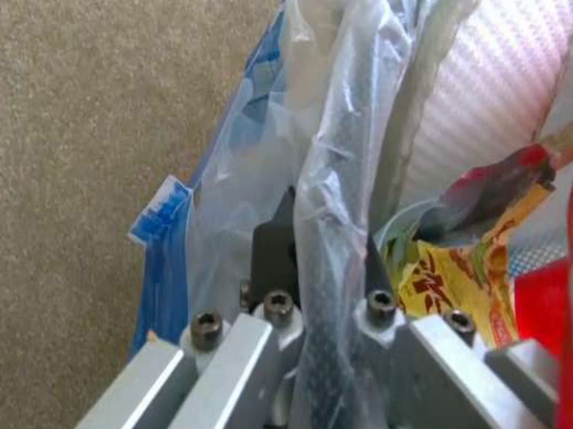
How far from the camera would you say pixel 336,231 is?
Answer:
10.4 centimetres
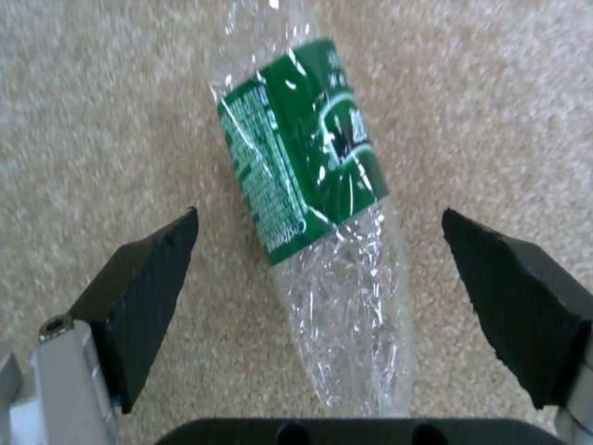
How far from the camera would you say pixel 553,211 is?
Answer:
18.1 centimetres
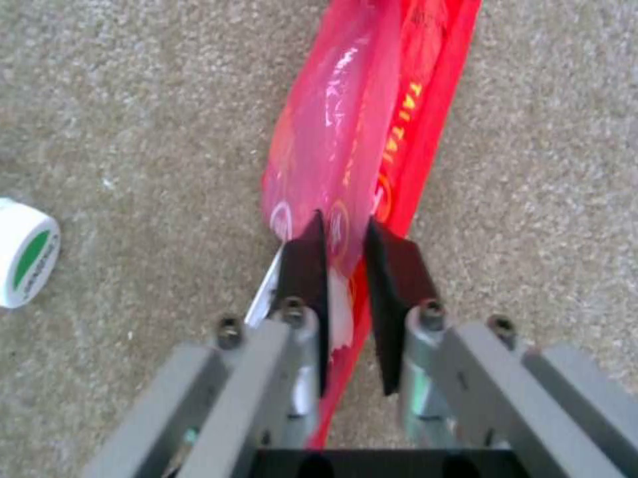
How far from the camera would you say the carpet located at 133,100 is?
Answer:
16.1 centimetres
